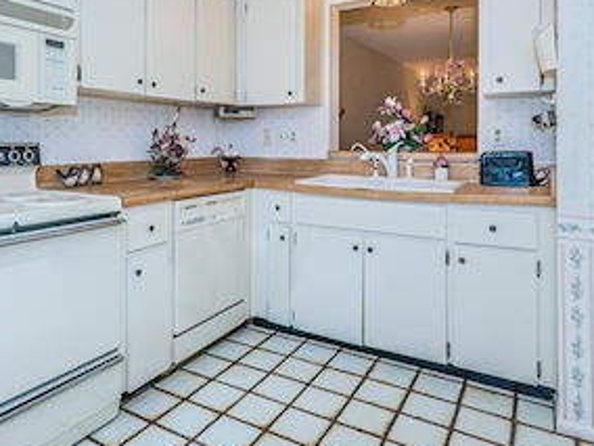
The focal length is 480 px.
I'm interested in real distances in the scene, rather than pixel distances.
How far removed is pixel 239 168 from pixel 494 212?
195cm

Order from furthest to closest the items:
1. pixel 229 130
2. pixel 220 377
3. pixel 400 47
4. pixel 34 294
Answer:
pixel 400 47 → pixel 229 130 → pixel 220 377 → pixel 34 294

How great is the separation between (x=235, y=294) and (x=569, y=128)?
6.07 feet

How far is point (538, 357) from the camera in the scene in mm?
2379

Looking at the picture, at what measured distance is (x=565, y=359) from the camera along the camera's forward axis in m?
2.18

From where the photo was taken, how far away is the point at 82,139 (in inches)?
98.5

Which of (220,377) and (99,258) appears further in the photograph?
(220,377)

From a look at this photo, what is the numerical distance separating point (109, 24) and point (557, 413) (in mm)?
2633

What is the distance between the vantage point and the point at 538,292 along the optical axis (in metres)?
2.32

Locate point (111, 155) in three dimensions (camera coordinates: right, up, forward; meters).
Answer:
(-1.11, 0.41, 2.70)

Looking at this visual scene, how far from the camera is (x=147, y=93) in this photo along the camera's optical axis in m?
2.49

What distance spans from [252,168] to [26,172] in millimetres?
1775

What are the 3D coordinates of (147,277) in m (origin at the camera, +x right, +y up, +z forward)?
(-0.71, -0.23, 2.19)

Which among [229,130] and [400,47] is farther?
[400,47]

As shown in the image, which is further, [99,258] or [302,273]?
[302,273]

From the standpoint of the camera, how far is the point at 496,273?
2.38 m

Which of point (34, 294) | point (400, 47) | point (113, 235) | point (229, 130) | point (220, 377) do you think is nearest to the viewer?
point (34, 294)

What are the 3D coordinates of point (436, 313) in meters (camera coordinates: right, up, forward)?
(0.65, -0.41, 2.54)

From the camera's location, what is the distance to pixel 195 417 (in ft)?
6.84

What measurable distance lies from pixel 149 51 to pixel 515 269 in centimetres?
212

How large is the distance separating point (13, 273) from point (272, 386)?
4.23 feet

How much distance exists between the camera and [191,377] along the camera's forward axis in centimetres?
241

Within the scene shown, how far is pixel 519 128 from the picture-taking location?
2.80 meters
